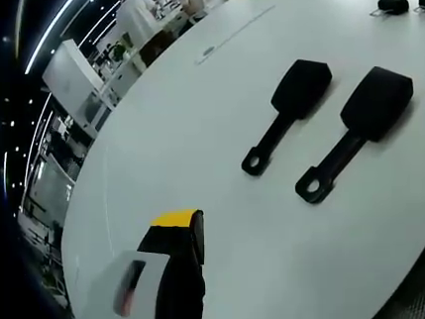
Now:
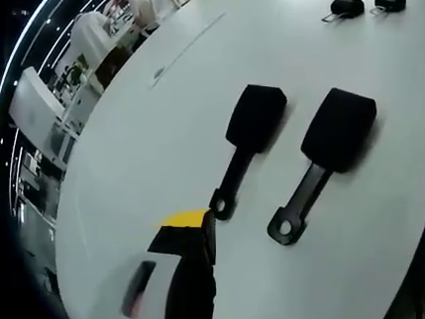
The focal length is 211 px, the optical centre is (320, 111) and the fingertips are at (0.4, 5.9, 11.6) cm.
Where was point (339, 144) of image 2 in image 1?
[375, 114]
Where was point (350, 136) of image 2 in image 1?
[386, 107]
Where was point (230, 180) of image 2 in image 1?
[268, 140]
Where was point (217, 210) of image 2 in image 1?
[250, 166]
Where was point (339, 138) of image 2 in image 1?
[376, 108]
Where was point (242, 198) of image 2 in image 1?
[276, 157]
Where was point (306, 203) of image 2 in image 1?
[337, 166]
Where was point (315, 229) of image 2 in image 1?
[343, 191]
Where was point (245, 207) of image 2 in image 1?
[277, 165]
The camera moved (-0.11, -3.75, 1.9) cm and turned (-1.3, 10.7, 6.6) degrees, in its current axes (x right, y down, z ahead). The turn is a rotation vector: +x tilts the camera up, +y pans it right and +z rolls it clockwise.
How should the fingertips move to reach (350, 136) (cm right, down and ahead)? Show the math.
Match in image 1: (386, 107)
Lens distortion: small
With the camera's turn undone = (386, 107) rotated by (1.3, -10.7, -6.6) degrees = (344, 97)
Disparity in y = 97 - 136 = -39 px
Pixels from centre = 97 - 111 = -14 px
Depth = (focal length * move down - pixels from centre * move ahead) / disparity = (211 * (-3.75) - (-14) * 1.9) / (-39) = (-791.25 - (-26.6)) / (-39) = -764.65 / (-39) = 19.6 cm
Right of the camera = (x - centre x) * depth / focal length = (350 - 320) * 19.6 / 211 = 2.8 cm
Down from the camera = (y - centre y) * depth / focal length = (136 - 111) * 19.6 / 211 = 2.3 cm
Offset = (right, down, depth) - fingertips = (2.8, 2.3, 19.6) - (0.4, 5.9, 11.6) = (2.4, -3.6, 8.0) cm
Between the fingers? no
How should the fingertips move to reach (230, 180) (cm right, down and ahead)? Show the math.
Match in image 1: (268, 140)
Lens distortion: too large to triangulate
Estimated depth: about 20.6 cm
Right of the camera: about -9.8 cm
Down from the camera: about 7.6 cm
Offset = (right, down, depth) - fingertips = (-9.8, 7.6, 20.6) - (0.4, 5.9, 11.6) = (-10.2, 1.7, 9.0) cm
Between the fingers? no
